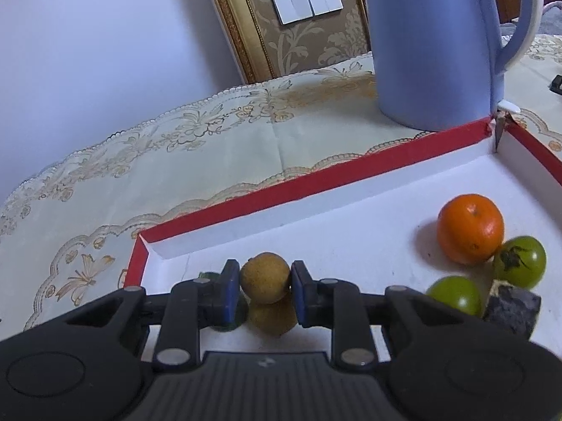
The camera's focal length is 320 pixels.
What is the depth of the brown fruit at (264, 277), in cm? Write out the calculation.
Real span ≈ 2.4 cm
Endpoints: (264, 252), (264, 304)
Apparent span = 304 − 252 = 52 px
Distance from the camera = focal length × real span / apparent span = 320 × 2.4 / 52 = 14.8 cm
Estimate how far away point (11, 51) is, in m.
0.615
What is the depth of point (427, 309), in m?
0.078
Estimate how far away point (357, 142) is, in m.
0.302
